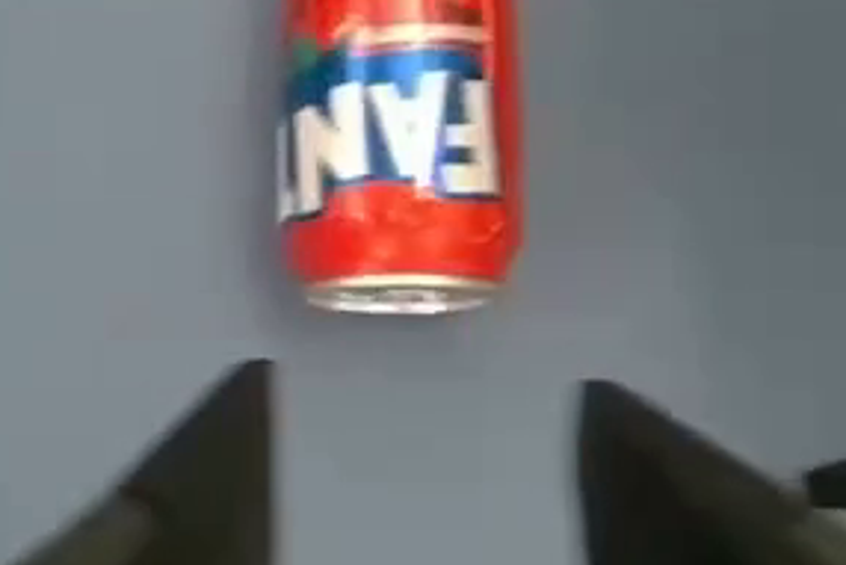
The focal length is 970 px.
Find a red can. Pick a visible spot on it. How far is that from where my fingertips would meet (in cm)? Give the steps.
Where the fingertips would meet: pixel (443, 426), depth ≈ 10.9 cm
Red can: pixel (394, 134), depth ≈ 22.5 cm
Forward = object depth - fingertip depth = 22.5 - 10.9 = 11.6 cm
Right of the fingertips ≈ 0.0 cm
Down from the fingertips ≈ -4.8 cm
Distance = √(forward² + right² + down²) = √(11.6² + 0.0² + (-4.8)²) = 12.6 cm
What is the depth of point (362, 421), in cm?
26.7
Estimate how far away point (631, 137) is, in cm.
29.7
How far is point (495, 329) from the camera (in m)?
0.277
